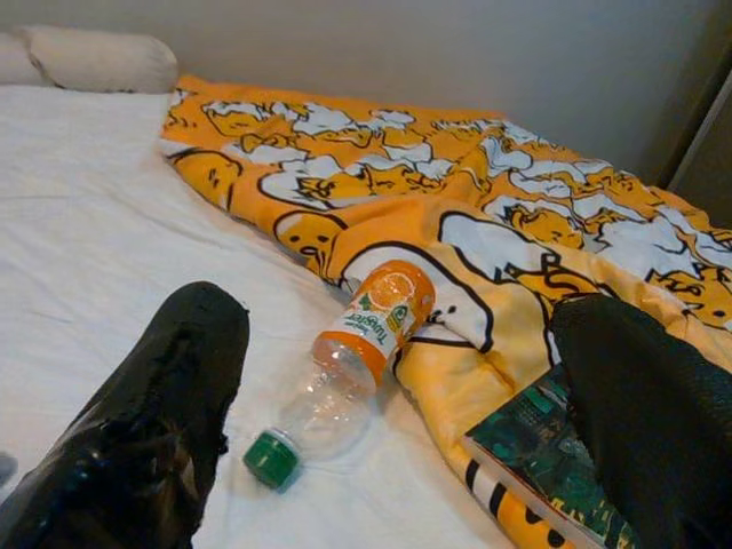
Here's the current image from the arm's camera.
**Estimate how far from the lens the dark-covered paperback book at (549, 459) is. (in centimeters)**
28.9 cm

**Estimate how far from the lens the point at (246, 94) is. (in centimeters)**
102.2 cm

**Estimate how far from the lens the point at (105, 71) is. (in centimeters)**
95.7 cm

